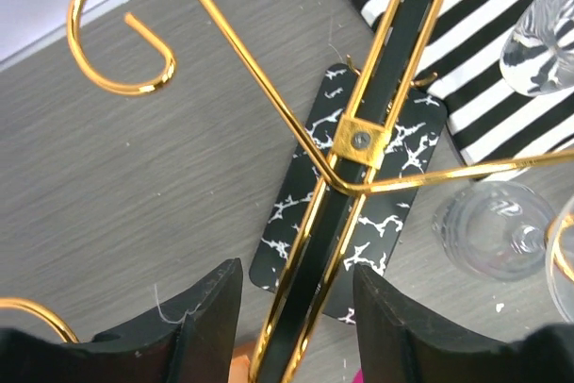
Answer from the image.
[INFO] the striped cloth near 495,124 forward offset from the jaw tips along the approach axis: 0.25 m
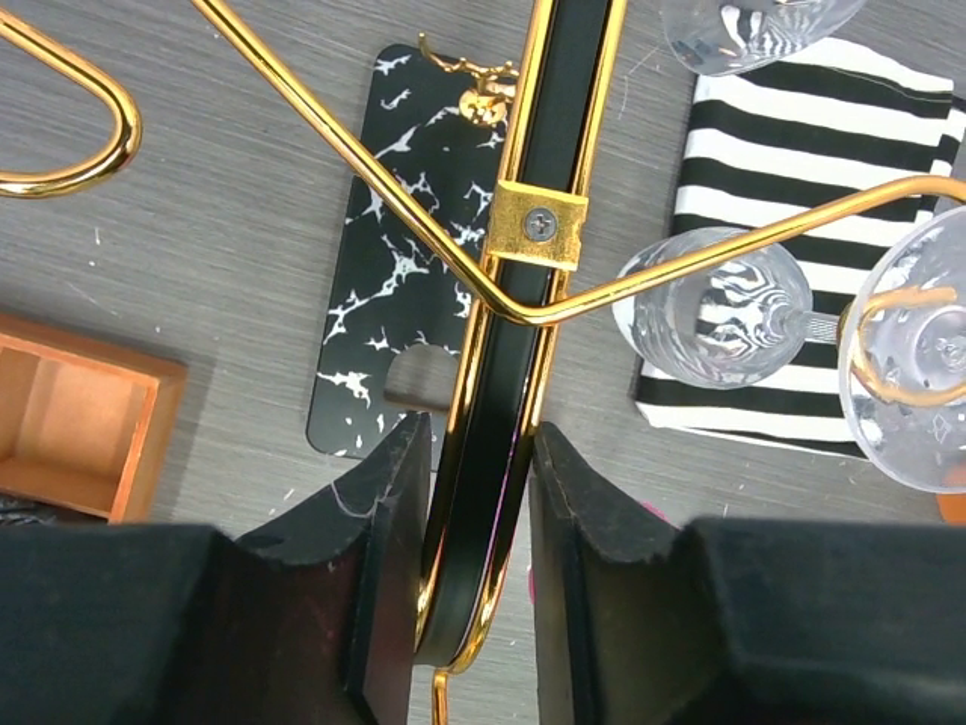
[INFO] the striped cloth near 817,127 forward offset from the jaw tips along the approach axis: 0.31 m
